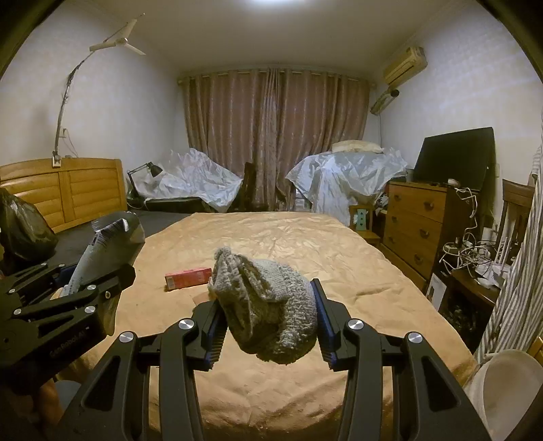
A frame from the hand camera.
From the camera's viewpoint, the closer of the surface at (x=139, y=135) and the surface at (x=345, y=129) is the surface at (x=139, y=135).
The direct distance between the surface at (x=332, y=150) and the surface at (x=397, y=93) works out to 1.24 m.
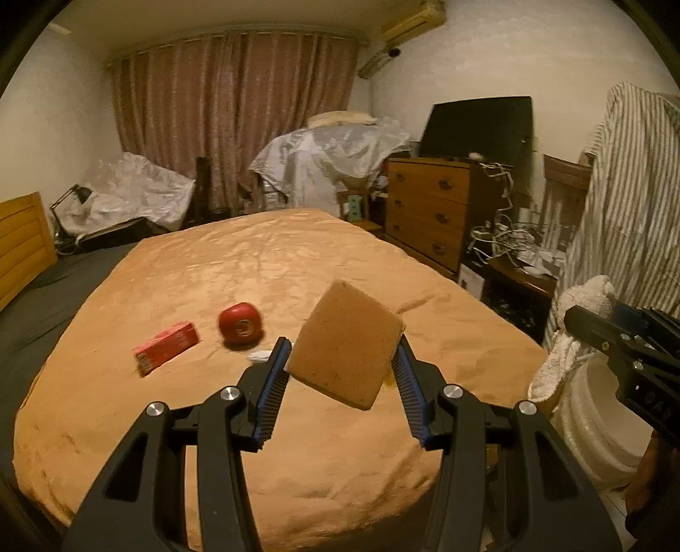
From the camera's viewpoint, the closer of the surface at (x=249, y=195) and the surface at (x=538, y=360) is the surface at (x=538, y=360).
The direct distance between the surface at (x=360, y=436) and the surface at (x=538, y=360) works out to 0.33 m.
